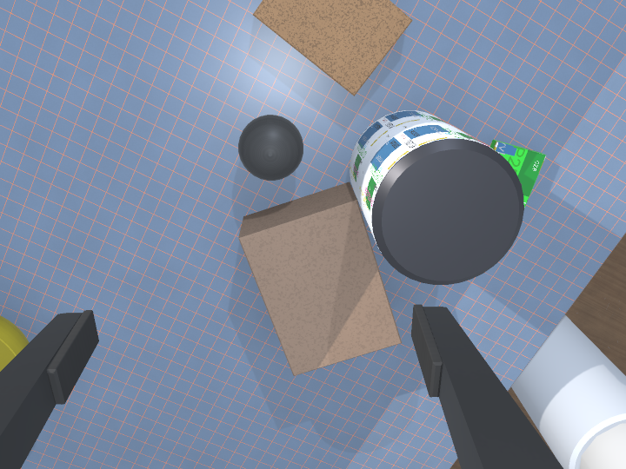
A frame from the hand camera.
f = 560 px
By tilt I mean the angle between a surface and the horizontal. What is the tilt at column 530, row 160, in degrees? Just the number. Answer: 0
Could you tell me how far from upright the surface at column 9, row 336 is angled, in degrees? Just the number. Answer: 4
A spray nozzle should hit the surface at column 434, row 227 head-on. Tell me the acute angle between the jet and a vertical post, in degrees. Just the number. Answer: 0
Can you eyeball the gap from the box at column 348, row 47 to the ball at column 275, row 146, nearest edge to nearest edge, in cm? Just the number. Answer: 3.5
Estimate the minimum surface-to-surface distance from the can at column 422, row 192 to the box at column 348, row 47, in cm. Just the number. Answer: 2.2
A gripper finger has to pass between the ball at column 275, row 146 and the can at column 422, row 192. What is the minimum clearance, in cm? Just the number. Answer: 3.2
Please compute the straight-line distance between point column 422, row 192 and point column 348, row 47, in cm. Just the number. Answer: 11.6
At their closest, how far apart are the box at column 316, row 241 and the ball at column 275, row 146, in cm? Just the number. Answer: 2.1
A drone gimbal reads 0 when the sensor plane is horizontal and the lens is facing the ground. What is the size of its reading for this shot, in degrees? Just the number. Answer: 20
